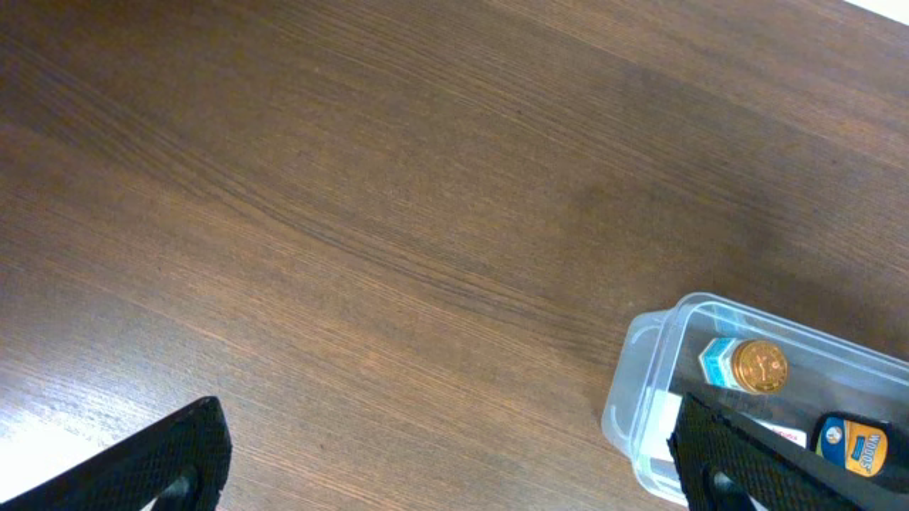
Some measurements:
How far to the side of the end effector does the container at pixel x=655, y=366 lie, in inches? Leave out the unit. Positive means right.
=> 5.1
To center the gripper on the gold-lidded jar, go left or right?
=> right
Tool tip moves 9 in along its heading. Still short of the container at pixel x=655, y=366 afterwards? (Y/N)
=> N
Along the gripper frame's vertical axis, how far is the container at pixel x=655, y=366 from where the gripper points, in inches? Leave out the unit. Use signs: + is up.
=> -4.9
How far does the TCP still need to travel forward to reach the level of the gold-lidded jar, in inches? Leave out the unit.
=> 8.0
